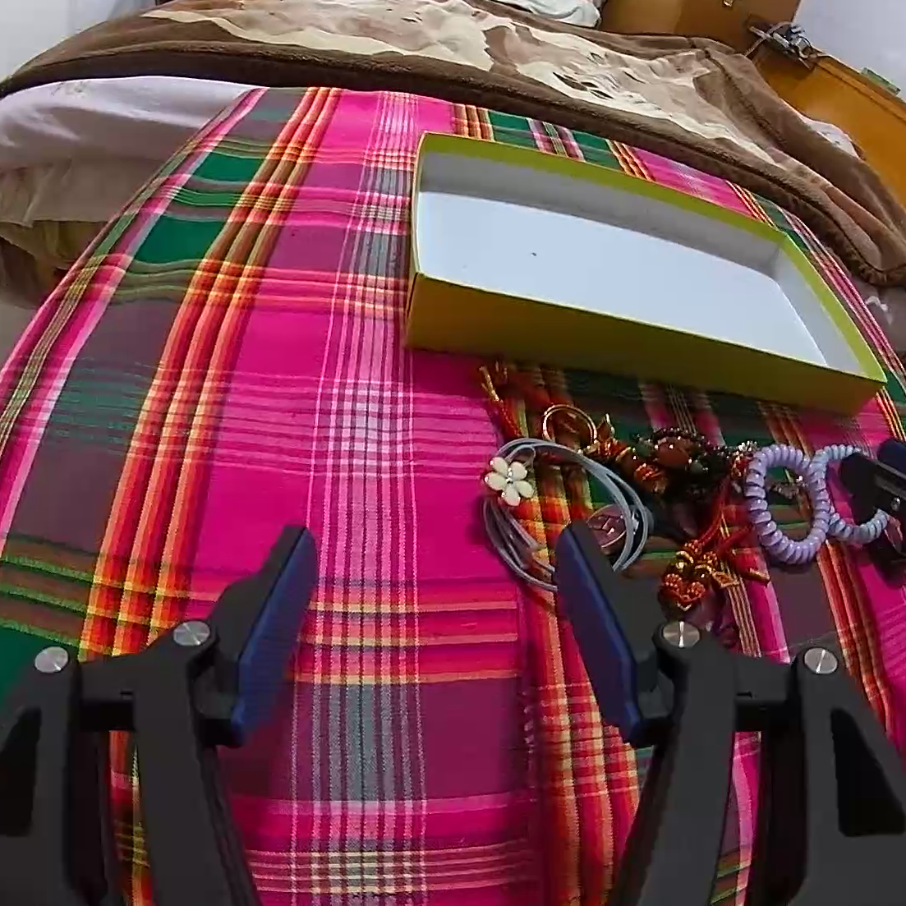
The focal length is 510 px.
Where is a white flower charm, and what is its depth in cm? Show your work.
Position in the image: (507, 477)
Edge pixels: (490, 460), (528, 498)
Apparent span = sqrt((528 - 490)**2 + (498 - 460)**2) = 54 px
Real span ~ 1.6 cm
Depth = focal length * real span / apparent span = 510 * 1.6 / 54 = 15.1 cm
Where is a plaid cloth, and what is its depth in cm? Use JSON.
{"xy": [215, 381], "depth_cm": 16.9}
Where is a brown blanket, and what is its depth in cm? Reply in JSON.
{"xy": [685, 99], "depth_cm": 103.9}
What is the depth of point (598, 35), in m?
1.409
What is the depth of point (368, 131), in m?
0.324
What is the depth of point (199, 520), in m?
0.137
